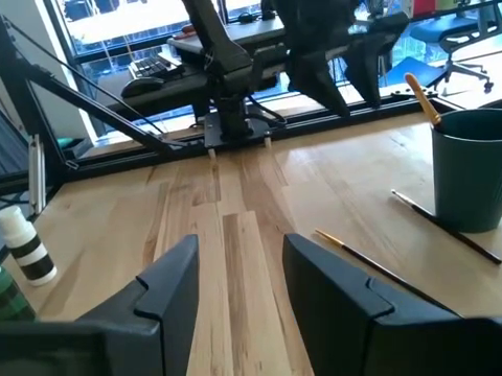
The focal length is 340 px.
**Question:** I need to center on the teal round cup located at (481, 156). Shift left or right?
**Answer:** right

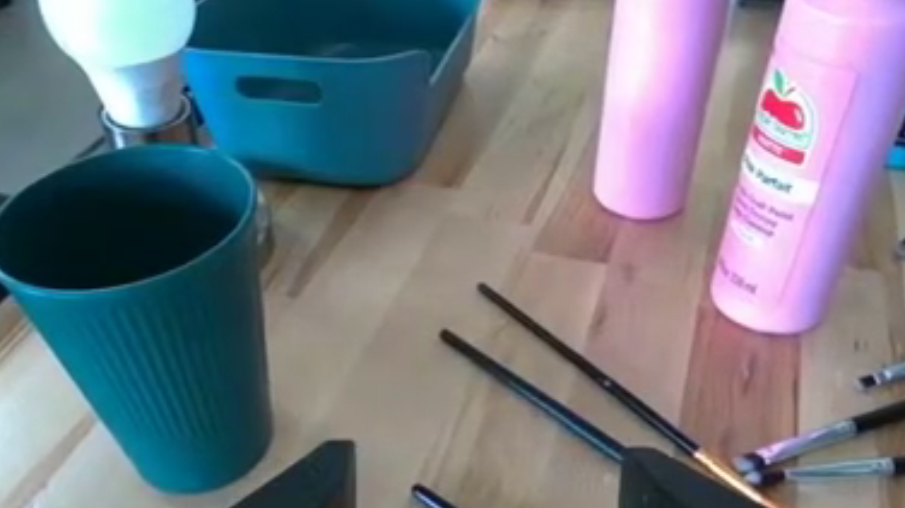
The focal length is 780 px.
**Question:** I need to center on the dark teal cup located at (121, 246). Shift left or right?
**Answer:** left

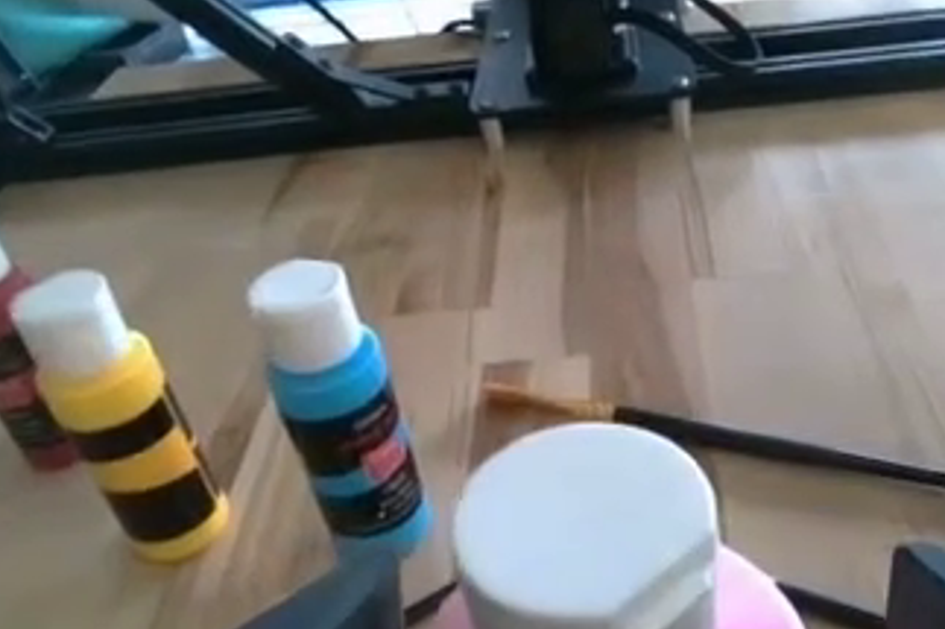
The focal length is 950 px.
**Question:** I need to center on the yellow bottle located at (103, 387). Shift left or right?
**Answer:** left

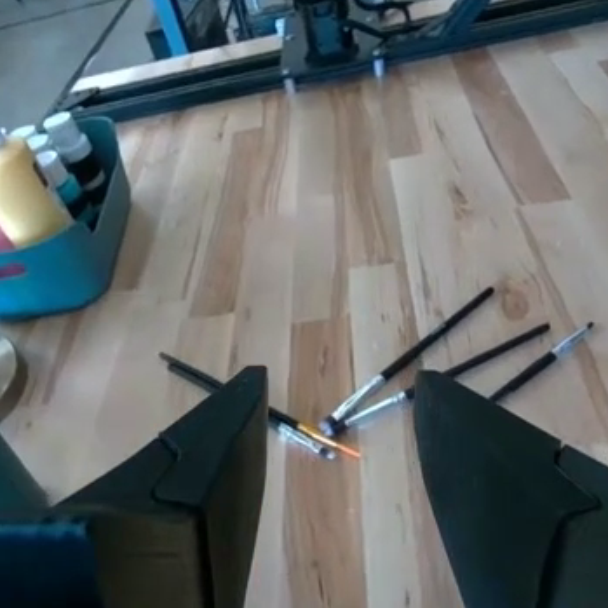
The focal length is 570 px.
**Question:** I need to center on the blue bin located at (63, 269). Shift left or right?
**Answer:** left

